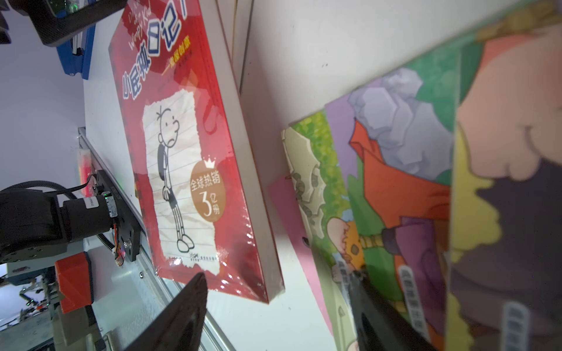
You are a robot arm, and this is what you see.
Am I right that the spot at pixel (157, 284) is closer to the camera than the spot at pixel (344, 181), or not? No
